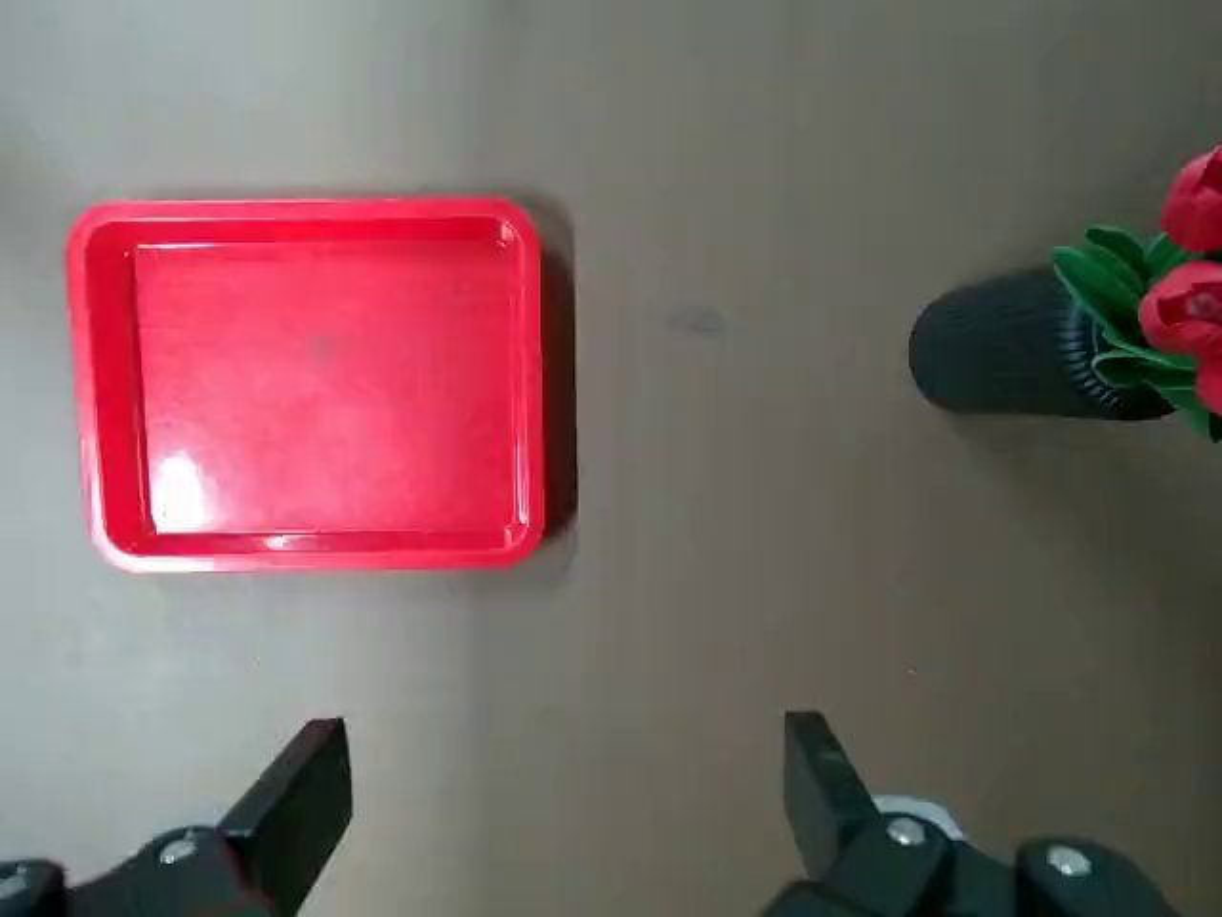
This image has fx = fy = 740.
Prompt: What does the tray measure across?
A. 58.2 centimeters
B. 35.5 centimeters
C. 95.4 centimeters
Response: B

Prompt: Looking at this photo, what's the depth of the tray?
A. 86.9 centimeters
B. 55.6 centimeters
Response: B

